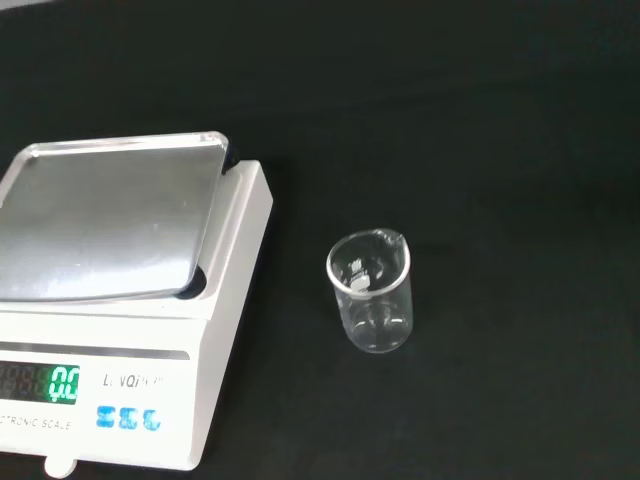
### How far do you reckon the surface at column 578, row 222 is from the surface at column 284, row 379?
25 centimetres

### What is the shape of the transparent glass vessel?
Cylindrical, with an open top.

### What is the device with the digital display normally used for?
Weighing items.

### How far would I have to move to get from the scale @ column 121, row 300 to the surface at column 443, row 52 in a straight line?
42 centimetres

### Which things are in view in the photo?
An electronic scale with a metal pan and a clear glass beaker are in view on a black surface.

